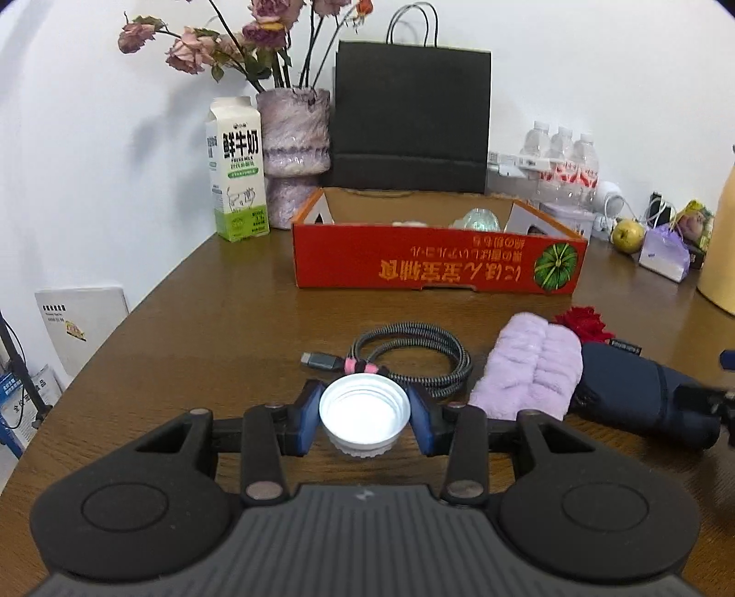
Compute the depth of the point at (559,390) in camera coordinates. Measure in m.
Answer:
approx. 0.166 meters
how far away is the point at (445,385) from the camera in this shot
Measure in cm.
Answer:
approx. 21.0 centimeters
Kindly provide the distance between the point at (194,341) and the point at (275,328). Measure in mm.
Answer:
approx. 74 millimeters
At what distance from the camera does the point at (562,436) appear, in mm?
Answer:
approx. 80 millimeters
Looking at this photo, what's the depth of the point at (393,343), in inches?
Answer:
approx. 10.4 inches
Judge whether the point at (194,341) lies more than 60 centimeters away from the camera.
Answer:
no
